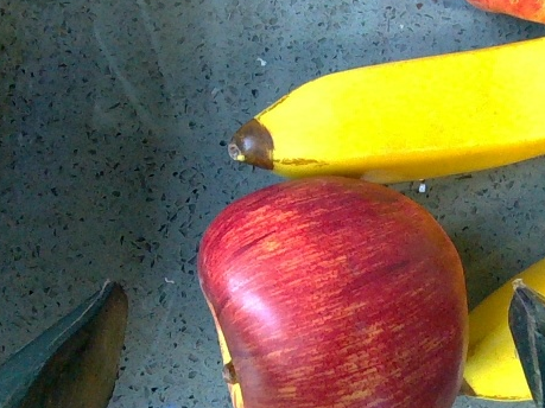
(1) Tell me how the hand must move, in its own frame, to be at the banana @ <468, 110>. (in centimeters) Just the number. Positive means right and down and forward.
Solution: [5.1, -2.1, 5.9]
